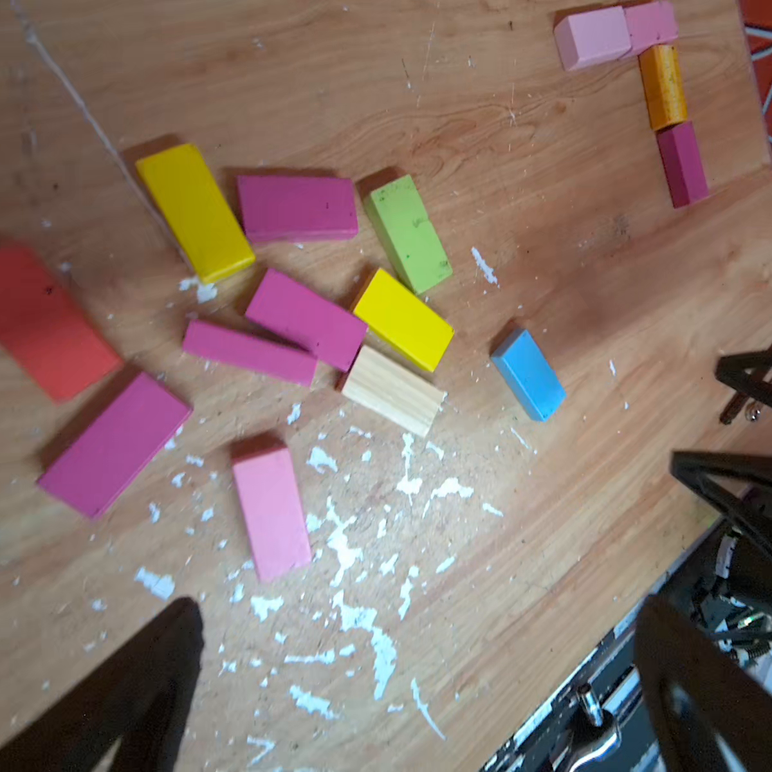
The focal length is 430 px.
Distance the end effector must still advance to draw level with the loose blocks? Answer: 15.0cm
how much to move the arm left or right and up or down so it lines up with the loose blocks Answer: left 6.1cm, then up 0.8cm
